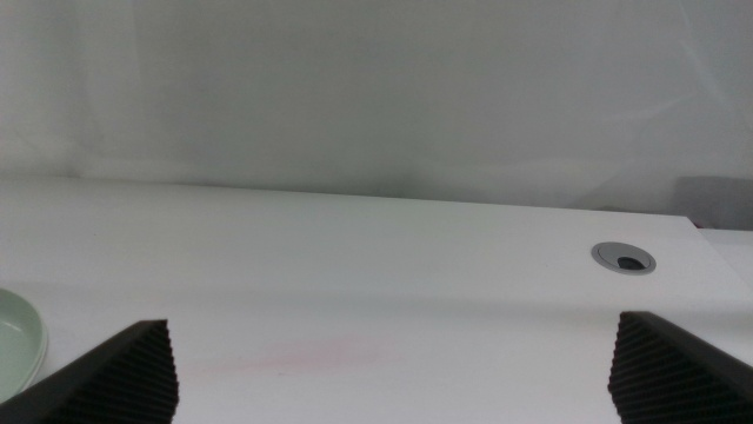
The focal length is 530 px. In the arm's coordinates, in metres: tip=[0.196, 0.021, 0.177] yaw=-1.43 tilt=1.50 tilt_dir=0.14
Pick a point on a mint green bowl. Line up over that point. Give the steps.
Mint green bowl: at (21, 328)
Spot straight below the gripper: below the picture
Error right in the picture ≈ -0.243 m
Error up in the picture ≈ 0.206 m
Picture right, in the arm's axes = (cos(yaw), sin(yaw)) = (cos(-1.43), sin(-1.43)) = (0.140, -0.990)
Picture up, in the arm's axes = (-sin(yaw), cos(yaw)) = (0.990, 0.140)
Move = error right * picture right + error up * picture up = -0.243 * (0.140, -0.990) + 0.206 * (0.990, 0.140) = (0.170, 0.269) m
Goal = tip + move = (0.196, 0.021) + (0.170, 0.269) = (0.366, 0.290) m
Distance to move = sqrt(0.170^2 + 0.269^2) = 0.318 m
Lined up before moving (within 0.02 m)? 0.318 >= 0.02, so no
